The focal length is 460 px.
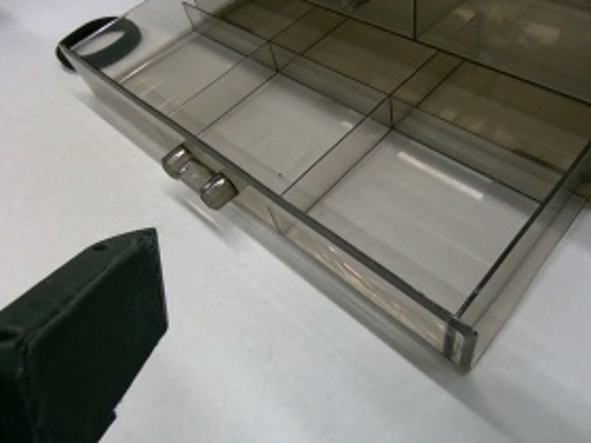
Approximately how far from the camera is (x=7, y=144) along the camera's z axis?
0.239 m

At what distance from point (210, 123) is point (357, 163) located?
0.075m

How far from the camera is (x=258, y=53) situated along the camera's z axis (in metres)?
0.238

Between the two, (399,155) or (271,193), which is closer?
(271,193)

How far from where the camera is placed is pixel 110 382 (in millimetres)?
72

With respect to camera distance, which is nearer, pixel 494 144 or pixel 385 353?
pixel 385 353

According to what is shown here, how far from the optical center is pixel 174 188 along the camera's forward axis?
19.7cm

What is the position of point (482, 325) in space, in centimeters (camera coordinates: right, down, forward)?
(5.6, 3.1, 13.3)

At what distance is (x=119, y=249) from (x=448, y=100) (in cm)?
15.3

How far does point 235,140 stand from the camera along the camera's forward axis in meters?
0.207

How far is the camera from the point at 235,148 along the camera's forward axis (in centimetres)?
20.4

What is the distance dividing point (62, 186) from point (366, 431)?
16.5 cm

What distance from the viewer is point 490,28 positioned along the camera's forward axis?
5.44 inches

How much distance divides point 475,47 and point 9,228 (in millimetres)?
196

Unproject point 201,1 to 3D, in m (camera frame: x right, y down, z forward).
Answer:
(-0.051, -0.121, 0.255)

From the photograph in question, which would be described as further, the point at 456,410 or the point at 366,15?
the point at 366,15

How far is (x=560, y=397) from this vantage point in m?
0.118

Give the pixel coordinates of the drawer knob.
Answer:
(197, 178)
